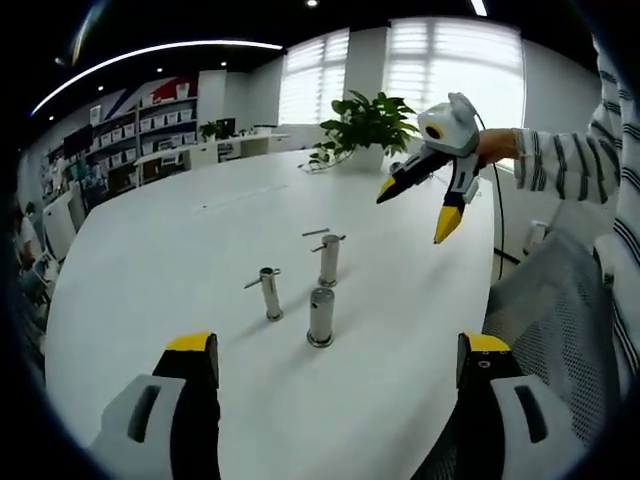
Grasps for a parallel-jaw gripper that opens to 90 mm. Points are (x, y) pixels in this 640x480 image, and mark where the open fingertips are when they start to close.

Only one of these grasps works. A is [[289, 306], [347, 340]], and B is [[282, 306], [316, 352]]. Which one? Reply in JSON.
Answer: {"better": "A", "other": "slips"}

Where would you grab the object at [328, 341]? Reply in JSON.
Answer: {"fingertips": [[298, 317], [344, 320]]}

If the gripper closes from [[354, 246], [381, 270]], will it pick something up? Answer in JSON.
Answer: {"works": false, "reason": "misses"}

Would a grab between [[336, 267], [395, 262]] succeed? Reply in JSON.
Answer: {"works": false, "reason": "finger_hits_object"}

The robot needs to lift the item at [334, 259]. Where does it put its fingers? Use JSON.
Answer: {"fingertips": [[308, 257], [350, 265]]}

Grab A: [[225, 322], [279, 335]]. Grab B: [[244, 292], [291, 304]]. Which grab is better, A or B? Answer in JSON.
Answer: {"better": "B", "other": "misses"}

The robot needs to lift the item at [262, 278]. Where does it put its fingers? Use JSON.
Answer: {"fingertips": [[235, 294], [305, 296]]}

